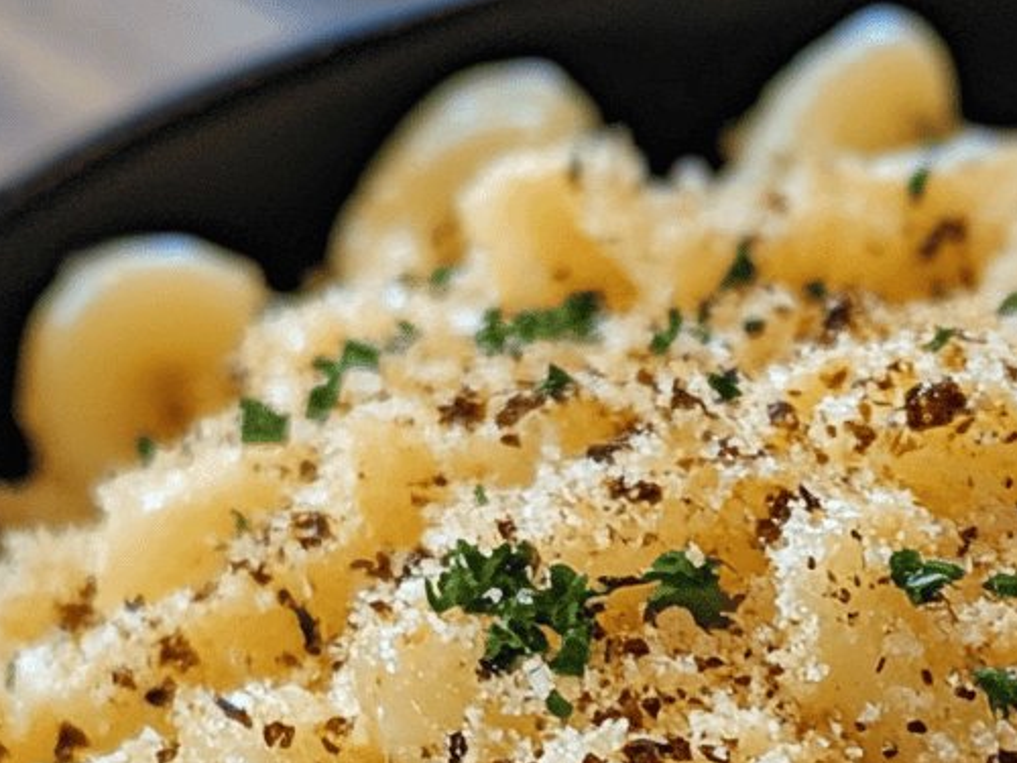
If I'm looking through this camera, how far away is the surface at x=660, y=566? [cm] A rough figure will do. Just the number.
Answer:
24
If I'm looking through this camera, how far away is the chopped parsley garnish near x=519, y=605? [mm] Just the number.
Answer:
237
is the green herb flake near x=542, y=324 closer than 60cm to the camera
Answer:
yes
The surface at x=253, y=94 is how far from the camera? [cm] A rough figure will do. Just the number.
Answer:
32
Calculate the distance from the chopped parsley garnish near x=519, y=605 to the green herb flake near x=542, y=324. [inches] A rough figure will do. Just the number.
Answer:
2
